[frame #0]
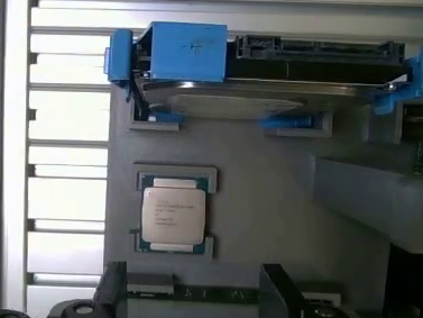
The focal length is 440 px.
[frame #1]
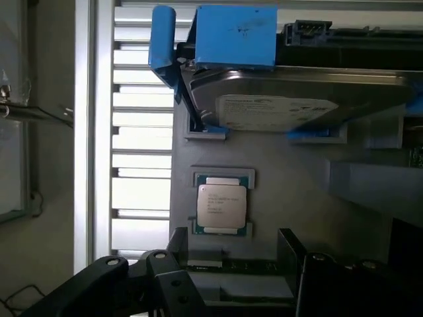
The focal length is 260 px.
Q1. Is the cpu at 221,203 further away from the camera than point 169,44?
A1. yes

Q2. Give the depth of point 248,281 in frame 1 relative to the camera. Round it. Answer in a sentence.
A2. The camera depth at point 248,281 in frame 1 is 24 centimetres.

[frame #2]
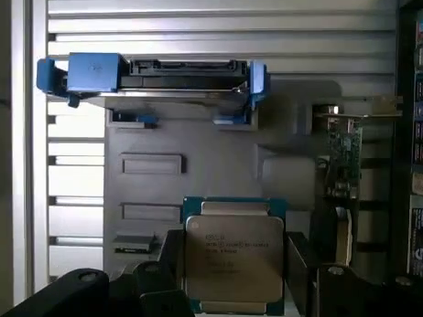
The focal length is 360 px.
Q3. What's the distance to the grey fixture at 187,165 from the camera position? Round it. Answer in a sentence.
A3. Looking through the camera, the grey fixture at 187,165 is about 33 centimetres away.

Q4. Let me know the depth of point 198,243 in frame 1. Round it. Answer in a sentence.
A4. From where the picture was taken, point 198,243 in frame 1 is about 24 centimetres away.

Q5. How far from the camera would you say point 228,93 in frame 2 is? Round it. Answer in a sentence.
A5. In camera coordinates, point 228,93 in frame 2 has a depth of 19 centimetres.

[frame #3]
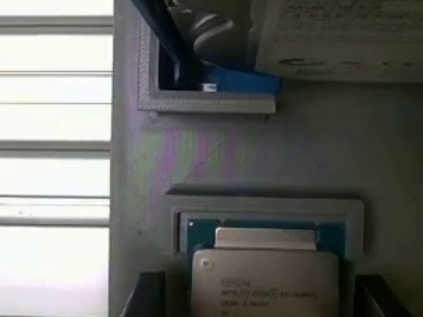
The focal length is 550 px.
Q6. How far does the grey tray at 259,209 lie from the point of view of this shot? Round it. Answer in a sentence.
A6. Measured from the camera, the grey tray at 259,209 is 16 centimetres away.

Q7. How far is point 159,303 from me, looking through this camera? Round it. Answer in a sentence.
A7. The distance from the camera to point 159,303 comes out to 13 centimetres.

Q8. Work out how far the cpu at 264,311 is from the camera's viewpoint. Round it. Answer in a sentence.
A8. The cpu at 264,311 has a depth from the camera of 16 centimetres.

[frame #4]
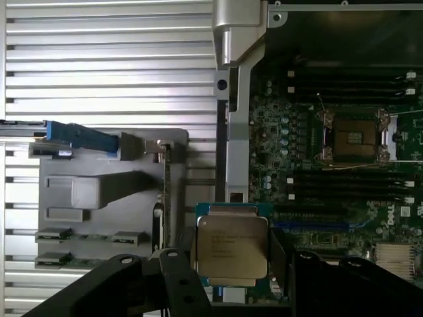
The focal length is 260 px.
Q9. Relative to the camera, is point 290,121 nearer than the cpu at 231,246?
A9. no

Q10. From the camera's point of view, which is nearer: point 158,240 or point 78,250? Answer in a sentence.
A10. Of the two, point 158,240 and point 78,250, the one nearest the camera is point 158,240.

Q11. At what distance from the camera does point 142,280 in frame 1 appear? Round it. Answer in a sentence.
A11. The range from the camera to point 142,280 in frame 1 is 9 centimetres.

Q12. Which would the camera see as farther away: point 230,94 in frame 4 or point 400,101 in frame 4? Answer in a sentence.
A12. Between point 230,94 in frame 4 and point 400,101 in frame 4, the more distant from the lens is point 400,101 in frame 4.

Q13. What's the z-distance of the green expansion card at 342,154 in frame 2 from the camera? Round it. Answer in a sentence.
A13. The range from the camera to the green expansion card at 342,154 in frame 2 is 27 centimetres.

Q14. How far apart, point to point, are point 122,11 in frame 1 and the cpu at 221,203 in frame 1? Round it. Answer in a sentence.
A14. A string stretched from point 122,11 in frame 1 to the cpu at 221,203 in frame 1 would measure 20 centimetres.

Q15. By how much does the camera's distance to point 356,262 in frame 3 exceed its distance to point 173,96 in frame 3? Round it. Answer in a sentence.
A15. The depth of point 356,262 in frame 3 exceeds that of point 173,96 in frame 3 by 4 centimetres.

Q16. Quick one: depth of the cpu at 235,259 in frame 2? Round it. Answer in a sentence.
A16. The cpu at 235,259 in frame 2 is at a depth of 14 centimetres.

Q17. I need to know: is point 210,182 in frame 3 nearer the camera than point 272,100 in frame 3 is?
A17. no

